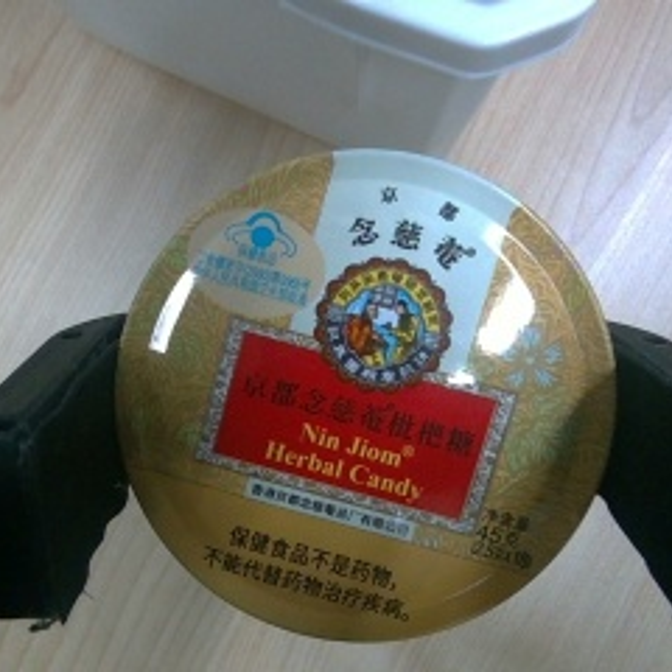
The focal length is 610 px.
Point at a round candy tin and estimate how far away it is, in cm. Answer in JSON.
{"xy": [365, 393], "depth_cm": 8.3}
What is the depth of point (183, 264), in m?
0.08
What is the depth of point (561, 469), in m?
0.08
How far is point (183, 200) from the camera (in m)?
0.24
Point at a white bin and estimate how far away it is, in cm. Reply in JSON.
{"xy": [373, 71], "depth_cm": 15.3}
